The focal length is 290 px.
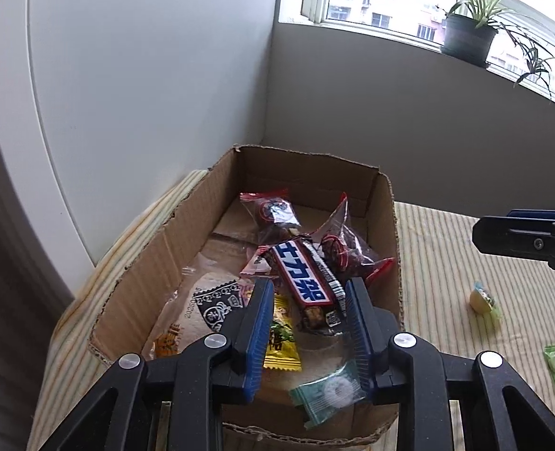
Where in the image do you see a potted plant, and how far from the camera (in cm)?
(469,34), 47.4 cm

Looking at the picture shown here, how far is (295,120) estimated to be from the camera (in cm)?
72.3

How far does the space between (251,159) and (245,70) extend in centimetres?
29.7

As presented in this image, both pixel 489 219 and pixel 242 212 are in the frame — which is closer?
pixel 489 219

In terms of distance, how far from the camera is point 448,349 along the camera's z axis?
0.644ft

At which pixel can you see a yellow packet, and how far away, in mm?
(282,341), 150 mm

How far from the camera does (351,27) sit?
1.092 metres

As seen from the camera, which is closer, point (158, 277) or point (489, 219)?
point (489, 219)

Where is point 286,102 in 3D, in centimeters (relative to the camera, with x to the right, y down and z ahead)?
(1.7, -31.5, 69.7)

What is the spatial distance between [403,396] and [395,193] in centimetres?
80.1

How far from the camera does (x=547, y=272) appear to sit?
254 mm

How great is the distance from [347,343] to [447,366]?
0.338 ft

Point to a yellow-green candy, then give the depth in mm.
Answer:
(485, 303), 207 mm

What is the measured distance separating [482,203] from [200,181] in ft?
2.790

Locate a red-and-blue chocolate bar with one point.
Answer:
[303, 277]

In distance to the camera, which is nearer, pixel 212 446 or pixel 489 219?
pixel 212 446

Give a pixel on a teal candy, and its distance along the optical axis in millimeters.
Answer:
[329,395], 134 millimeters

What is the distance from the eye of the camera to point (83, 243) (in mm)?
210

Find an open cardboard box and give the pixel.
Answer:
(183,237)

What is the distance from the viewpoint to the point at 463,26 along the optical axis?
46.9cm

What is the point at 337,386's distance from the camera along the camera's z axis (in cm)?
13.8

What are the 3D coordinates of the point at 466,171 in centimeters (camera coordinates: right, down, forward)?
(53.5, -15.0, 68.8)

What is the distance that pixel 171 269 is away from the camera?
8.63 inches
